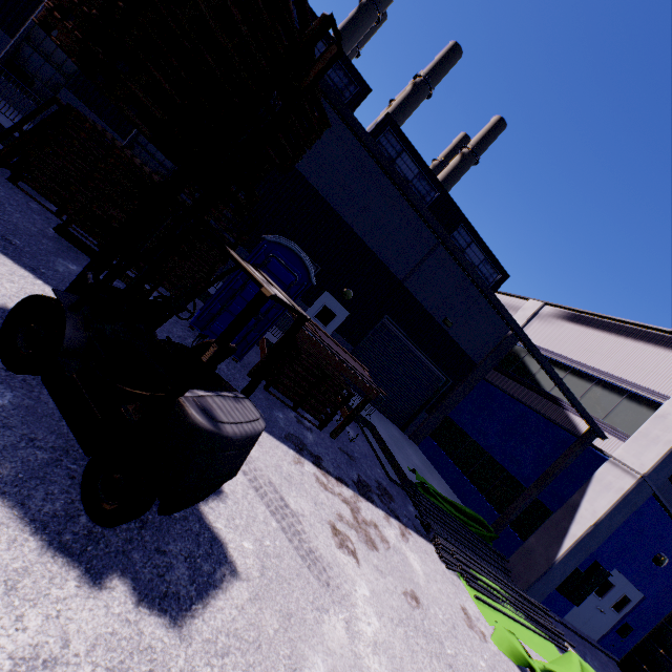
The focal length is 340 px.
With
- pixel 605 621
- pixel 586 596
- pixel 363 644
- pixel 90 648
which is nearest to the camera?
pixel 90 648

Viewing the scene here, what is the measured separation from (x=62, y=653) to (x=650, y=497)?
1490 centimetres

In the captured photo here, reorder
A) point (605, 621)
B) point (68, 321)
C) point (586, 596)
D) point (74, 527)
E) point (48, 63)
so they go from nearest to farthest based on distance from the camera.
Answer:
1. point (74, 527)
2. point (68, 321)
3. point (48, 63)
4. point (586, 596)
5. point (605, 621)

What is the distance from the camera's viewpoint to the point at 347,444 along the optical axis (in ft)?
30.8

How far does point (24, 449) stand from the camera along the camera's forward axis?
2.66 m

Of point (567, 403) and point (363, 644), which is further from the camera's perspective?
point (567, 403)

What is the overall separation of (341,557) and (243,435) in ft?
10.2

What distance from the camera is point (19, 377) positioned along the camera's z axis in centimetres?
316

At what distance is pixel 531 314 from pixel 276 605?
58.9 feet

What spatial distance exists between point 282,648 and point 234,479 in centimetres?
187

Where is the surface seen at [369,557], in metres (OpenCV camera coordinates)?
(0.52, 3.51, 5.33)

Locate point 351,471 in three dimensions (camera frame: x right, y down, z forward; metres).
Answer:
(0.36, 3.18, 7.86)

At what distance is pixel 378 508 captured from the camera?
729 centimetres

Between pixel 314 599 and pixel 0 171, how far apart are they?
936 centimetres

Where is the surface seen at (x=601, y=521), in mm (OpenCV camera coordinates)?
(7958, 5563, 10086)

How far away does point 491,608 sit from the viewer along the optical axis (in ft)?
24.2

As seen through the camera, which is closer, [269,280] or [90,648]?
[90,648]

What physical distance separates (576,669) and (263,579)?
777 centimetres

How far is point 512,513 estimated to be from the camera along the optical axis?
37.3 ft

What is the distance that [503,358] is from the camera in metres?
17.2

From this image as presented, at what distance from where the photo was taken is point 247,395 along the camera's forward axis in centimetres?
353

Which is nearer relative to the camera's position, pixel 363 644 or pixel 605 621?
pixel 363 644

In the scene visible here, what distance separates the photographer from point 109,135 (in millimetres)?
7457
